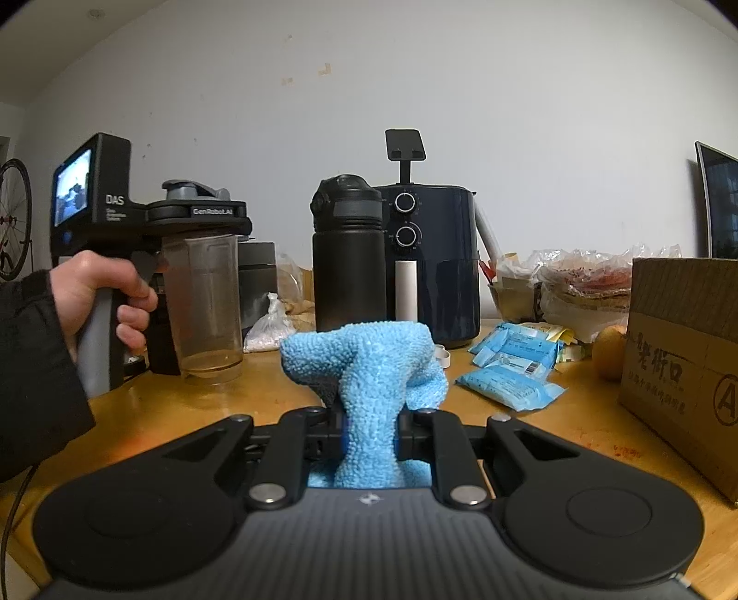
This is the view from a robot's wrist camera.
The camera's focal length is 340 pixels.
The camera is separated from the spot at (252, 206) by 1082 mm.
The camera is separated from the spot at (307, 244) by 1070 mm.
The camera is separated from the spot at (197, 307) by 315 mm.
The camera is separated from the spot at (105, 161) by 170 mm.
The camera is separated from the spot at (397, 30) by 913 mm.
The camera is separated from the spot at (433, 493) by 57 mm.
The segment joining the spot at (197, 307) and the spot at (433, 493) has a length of 317 mm.
